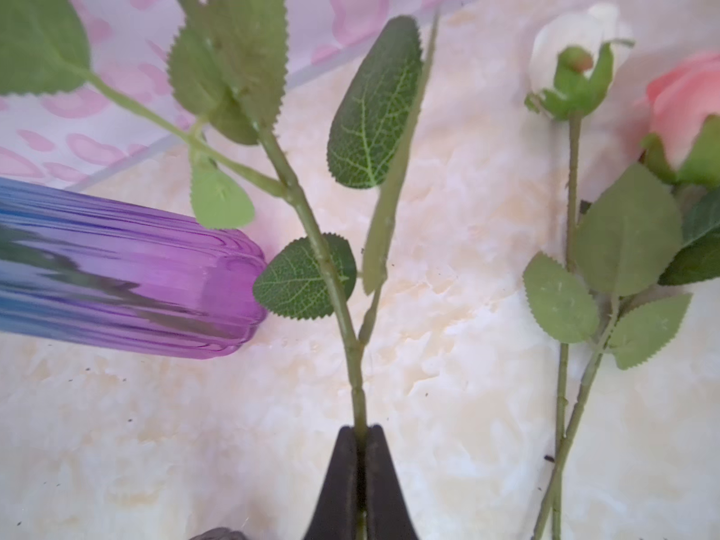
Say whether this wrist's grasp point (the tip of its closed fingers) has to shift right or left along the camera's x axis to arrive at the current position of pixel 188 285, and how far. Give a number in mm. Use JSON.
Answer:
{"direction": "left", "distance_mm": 109}

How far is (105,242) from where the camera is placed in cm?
15.7

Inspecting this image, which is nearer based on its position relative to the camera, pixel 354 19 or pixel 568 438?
pixel 568 438

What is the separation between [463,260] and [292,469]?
197 millimetres

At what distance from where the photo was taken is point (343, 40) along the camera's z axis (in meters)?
0.307

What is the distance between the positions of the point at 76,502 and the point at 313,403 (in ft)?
0.967

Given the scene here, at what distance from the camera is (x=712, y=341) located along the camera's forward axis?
0.538 ft

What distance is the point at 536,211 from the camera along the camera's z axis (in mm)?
206

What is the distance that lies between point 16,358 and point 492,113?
2.023 ft

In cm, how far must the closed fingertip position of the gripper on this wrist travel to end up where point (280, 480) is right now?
18.4

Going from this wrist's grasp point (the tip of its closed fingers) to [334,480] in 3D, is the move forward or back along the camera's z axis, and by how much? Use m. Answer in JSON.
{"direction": "back", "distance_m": 0.023}

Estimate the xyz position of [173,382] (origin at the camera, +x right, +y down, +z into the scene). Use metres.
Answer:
(-0.181, 0.103, 0.291)

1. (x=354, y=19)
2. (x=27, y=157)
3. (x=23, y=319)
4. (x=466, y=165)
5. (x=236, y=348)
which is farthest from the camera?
(x=27, y=157)

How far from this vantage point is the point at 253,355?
0.866 ft

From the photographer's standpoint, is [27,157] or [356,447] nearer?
[356,447]

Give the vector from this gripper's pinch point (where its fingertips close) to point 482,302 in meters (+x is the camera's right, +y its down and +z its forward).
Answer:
(0.085, -0.030, 0.113)

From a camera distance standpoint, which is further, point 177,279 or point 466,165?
point 466,165

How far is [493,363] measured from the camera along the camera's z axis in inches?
7.78

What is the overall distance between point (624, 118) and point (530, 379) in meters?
0.170

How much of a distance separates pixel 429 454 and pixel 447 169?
7.53 inches

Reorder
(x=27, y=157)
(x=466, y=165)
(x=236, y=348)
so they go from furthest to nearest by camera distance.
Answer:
(x=27, y=157) → (x=236, y=348) → (x=466, y=165)

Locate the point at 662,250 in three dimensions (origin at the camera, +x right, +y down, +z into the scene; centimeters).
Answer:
(15.5, -0.9, 15.6)

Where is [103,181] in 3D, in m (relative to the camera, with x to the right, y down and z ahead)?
(-0.344, -0.111, 0.403)

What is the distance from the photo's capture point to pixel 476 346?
203 mm

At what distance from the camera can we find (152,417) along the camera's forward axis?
11.50 inches

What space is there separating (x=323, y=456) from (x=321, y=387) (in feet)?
0.151

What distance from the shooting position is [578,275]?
181mm
